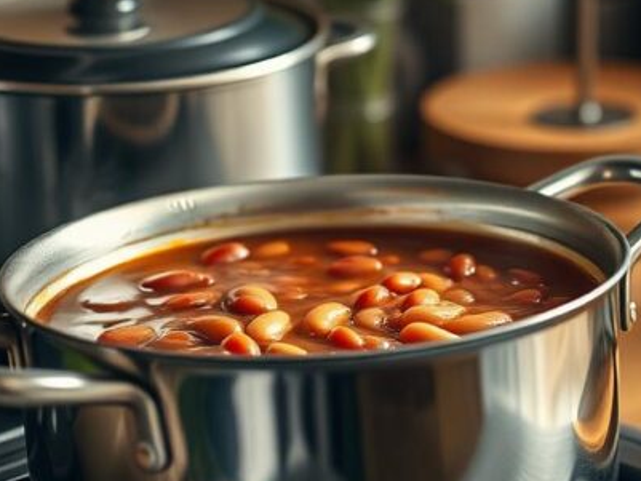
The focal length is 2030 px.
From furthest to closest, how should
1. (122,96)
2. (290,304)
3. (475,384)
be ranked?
(122,96)
(290,304)
(475,384)

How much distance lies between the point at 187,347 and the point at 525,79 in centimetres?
88

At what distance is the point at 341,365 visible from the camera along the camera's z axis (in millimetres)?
771

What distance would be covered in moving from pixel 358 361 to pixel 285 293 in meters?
0.19

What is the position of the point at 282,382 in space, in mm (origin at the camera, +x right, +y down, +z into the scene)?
(-15, 54, 774)

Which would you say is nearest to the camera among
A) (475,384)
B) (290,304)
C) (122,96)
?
(475,384)

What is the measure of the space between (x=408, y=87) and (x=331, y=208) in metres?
0.76

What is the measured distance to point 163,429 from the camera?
79 cm

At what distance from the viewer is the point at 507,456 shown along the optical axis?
32.1 inches

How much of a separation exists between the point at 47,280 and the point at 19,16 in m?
0.35

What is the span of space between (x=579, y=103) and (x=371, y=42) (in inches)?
13.6

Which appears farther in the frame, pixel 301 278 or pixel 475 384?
pixel 301 278

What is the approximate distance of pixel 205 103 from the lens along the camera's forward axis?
1180 millimetres

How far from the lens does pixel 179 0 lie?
128 cm

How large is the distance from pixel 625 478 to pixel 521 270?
0.15m

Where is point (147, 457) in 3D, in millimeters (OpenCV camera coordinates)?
(-67, 85, 799)

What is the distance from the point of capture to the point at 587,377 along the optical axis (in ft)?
2.76

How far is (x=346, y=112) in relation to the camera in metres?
1.65

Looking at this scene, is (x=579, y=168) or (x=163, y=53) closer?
(x=579, y=168)

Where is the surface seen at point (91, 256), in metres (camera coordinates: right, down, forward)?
(-0.11, 0.01, 0.97)

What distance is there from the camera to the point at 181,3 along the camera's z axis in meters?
1.27

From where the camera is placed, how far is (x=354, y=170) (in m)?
1.66

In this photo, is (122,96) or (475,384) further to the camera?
(122,96)
